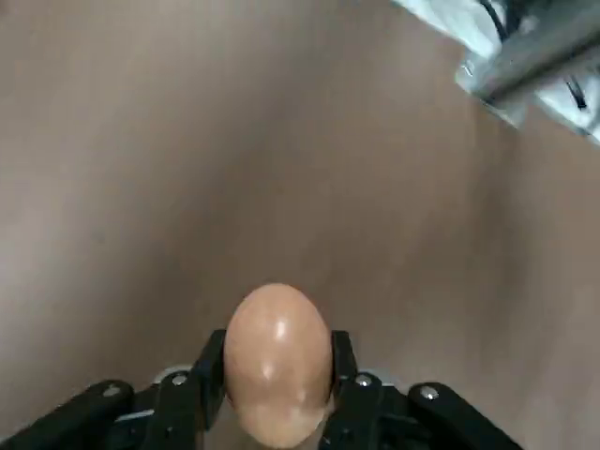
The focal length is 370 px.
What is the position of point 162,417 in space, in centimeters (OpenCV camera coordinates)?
(-3.3, 4.4, 8.5)

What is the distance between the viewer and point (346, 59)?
310mm

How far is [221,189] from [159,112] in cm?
7.4

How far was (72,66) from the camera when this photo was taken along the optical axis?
264mm

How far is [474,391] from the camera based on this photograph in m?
0.312

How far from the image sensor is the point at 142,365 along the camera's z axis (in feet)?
0.843

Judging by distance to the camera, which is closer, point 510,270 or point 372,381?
point 372,381

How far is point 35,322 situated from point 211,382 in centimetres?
20.1

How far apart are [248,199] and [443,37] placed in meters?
0.235

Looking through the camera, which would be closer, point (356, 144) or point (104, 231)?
point (104, 231)

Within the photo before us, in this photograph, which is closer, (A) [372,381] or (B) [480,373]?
(A) [372,381]

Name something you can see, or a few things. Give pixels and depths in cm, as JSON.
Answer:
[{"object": "egg", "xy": [277, 361], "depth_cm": 12.6}]

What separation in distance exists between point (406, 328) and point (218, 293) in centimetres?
15.6

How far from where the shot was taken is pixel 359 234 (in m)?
0.300

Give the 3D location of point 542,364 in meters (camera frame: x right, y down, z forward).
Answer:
(0.220, 0.122, 0.329)

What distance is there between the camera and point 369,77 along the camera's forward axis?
31.4 cm

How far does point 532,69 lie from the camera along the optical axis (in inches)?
10.78

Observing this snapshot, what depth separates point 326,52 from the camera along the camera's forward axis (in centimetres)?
30.7
